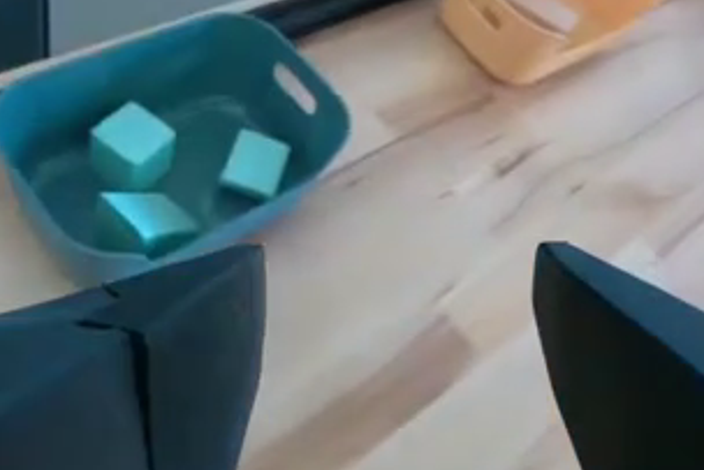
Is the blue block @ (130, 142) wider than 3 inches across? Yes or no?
No.

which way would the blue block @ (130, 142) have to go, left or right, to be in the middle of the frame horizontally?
right

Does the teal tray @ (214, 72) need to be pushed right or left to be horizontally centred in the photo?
right

